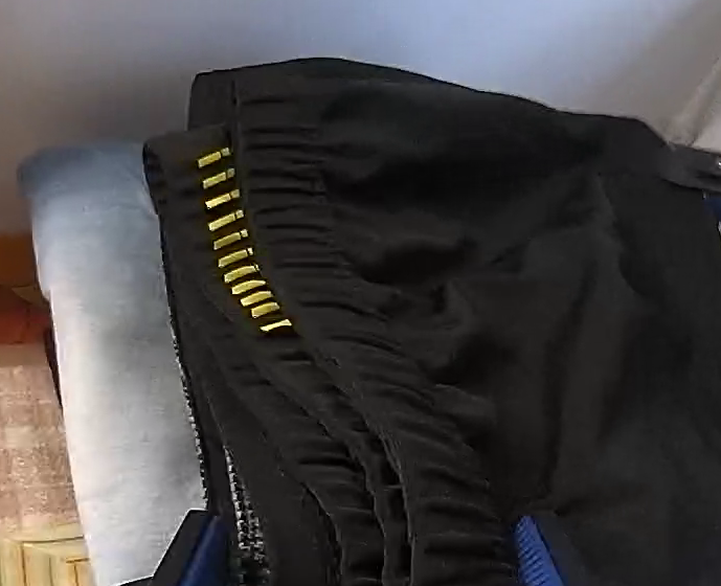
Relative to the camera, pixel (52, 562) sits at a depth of 21 centimetres.
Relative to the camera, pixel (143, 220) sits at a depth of 26 centimetres.
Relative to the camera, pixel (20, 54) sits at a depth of 28 centimetres.
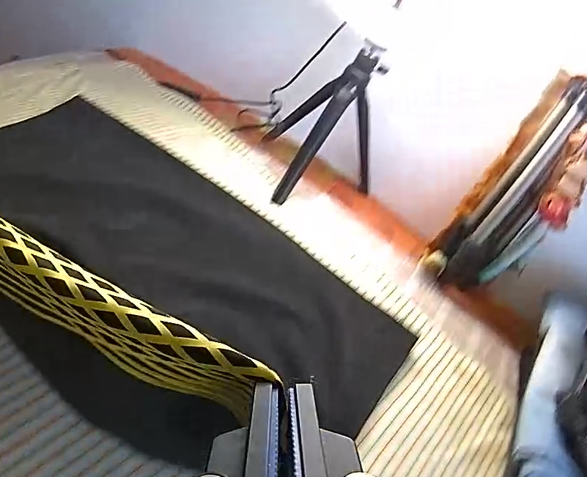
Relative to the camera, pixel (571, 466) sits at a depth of 30 centimetres.
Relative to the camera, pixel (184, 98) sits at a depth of 64 centimetres.
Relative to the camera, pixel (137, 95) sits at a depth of 60 centimetres.
